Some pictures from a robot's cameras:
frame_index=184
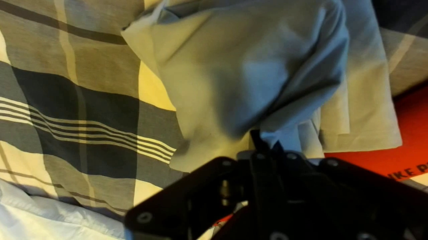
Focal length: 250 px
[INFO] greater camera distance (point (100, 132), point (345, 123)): point (100, 132)
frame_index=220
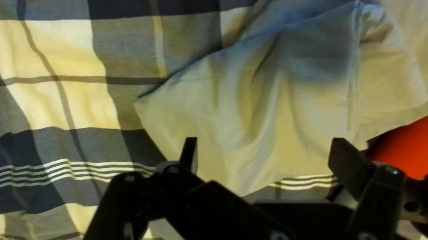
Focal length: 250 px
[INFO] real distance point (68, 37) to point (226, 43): 19 cm
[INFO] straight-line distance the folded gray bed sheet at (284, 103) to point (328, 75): 5 cm
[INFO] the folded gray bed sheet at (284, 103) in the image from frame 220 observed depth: 26 cm
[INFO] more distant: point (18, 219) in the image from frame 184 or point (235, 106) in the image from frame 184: point (18, 219) in the image from frame 184
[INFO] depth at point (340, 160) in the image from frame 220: 15 cm
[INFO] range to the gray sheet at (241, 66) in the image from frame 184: 17 cm
